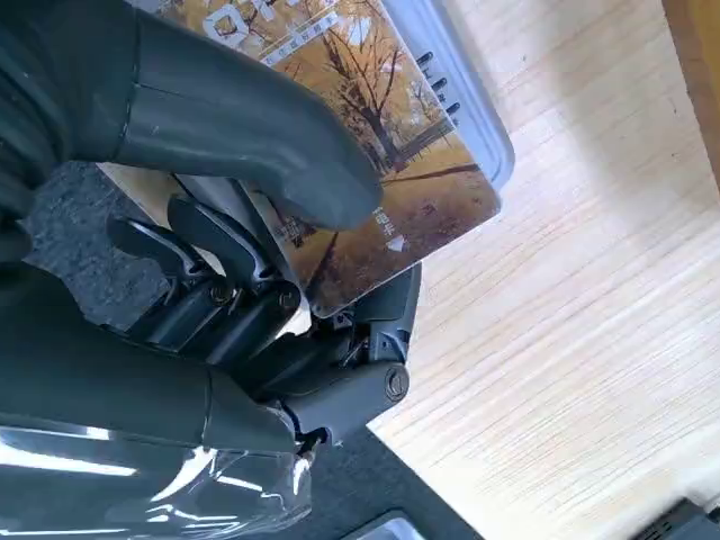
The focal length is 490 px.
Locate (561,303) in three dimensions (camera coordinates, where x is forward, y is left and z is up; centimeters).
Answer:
(21.8, -9.1, -1.5)

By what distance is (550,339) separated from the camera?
8.92 inches

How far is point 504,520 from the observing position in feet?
0.95

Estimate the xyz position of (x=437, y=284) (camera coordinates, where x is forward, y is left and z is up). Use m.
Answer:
(0.200, -0.032, -0.006)

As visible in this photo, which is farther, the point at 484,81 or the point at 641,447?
the point at 641,447

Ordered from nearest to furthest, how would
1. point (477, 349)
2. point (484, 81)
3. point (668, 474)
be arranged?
point (484, 81), point (477, 349), point (668, 474)

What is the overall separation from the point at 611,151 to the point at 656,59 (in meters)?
0.04

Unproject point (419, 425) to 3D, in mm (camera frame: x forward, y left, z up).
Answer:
(238, -29, -77)

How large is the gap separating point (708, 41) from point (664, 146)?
41 millimetres

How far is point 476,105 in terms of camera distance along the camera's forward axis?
16.5 cm

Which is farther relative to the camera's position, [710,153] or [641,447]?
[641,447]

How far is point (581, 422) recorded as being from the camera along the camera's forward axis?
26.0cm

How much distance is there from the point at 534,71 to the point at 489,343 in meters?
0.12

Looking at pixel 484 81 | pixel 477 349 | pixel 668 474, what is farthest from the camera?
pixel 668 474

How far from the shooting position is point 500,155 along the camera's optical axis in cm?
17.5

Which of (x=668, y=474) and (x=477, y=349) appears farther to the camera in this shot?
(x=668, y=474)

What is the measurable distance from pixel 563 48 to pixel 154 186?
14.8 centimetres

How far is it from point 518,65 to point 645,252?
107 millimetres

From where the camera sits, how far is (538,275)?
0.21 meters

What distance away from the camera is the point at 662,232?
0.691 ft

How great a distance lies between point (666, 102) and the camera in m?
0.18

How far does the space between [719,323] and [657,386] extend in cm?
4.5

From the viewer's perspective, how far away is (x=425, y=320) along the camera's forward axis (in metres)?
0.21
